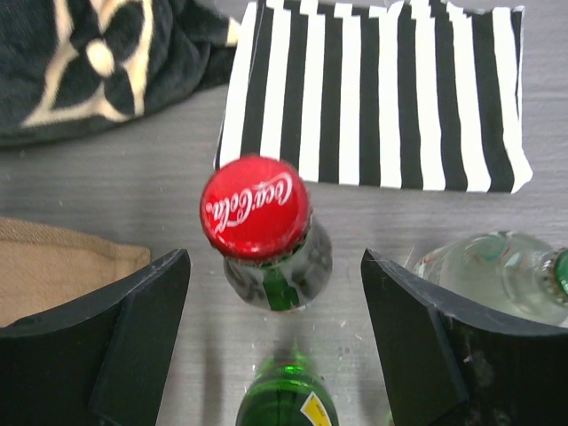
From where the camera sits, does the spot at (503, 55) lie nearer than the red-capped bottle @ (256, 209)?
No.
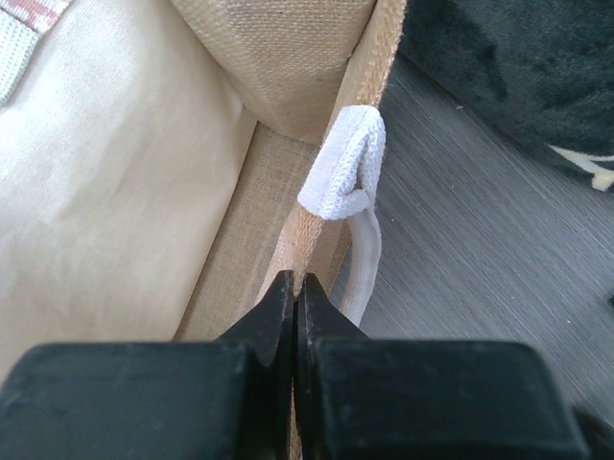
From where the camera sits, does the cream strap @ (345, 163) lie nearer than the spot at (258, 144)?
Yes.
